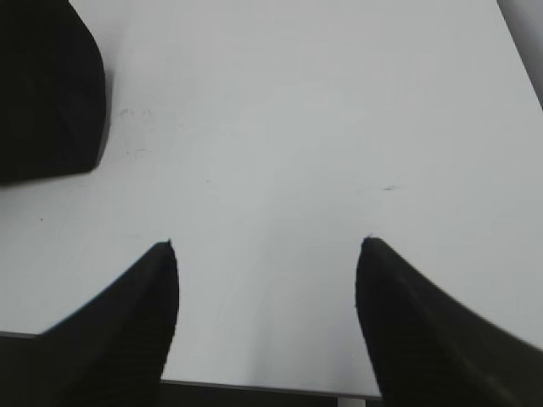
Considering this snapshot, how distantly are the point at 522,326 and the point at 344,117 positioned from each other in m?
0.239

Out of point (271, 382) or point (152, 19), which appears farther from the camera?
point (152, 19)

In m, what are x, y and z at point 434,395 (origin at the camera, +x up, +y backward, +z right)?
(-0.036, -0.073, 0.028)

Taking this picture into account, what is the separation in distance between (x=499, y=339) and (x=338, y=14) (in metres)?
0.514

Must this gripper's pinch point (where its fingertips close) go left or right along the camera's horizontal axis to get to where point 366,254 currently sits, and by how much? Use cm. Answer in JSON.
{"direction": "right", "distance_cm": 2.6}

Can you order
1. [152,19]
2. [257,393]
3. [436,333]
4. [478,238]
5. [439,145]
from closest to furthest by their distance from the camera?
1. [436,333]
2. [257,393]
3. [478,238]
4. [439,145]
5. [152,19]

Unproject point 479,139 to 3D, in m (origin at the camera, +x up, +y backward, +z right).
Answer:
(0.048, -0.410, 0.202)

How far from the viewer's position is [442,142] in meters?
0.409

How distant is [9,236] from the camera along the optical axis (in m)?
0.357

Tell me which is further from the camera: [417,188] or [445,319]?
[417,188]

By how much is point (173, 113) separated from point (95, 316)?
14.76 inches

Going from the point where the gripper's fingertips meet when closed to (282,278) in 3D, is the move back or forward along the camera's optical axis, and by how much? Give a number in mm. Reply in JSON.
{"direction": "forward", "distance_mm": 212}

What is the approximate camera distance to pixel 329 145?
1.339ft

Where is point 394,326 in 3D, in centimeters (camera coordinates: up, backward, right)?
(-3.1, -9.3, 2.7)

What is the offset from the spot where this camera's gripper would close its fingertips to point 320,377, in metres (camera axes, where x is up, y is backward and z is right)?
(-0.107, -0.171, 0.034)

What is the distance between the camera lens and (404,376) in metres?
0.088

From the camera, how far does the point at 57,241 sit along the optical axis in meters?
0.354

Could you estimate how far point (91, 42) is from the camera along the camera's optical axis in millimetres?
424

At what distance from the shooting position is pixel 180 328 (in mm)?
313

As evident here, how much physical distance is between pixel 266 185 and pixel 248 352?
5.76 inches

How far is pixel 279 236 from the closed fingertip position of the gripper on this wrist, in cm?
23.3

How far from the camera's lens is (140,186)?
0.384m

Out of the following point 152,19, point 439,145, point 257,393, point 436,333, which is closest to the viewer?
point 436,333

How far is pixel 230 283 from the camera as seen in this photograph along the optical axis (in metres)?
0.331

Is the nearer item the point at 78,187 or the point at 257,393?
the point at 257,393

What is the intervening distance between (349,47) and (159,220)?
0.969 ft

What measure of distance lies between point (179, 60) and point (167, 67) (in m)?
0.017
